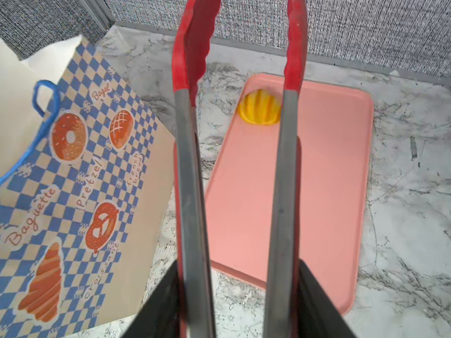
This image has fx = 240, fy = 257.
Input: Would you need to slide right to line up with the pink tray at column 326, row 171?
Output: yes
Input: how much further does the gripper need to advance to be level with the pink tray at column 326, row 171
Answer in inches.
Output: 11.9
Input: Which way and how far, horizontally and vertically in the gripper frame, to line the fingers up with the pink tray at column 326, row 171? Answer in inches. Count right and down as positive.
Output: (6.4, 6.5)
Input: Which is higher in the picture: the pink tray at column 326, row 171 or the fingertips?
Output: the pink tray at column 326, row 171
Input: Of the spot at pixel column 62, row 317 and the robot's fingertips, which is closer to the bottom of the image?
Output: the spot at pixel column 62, row 317
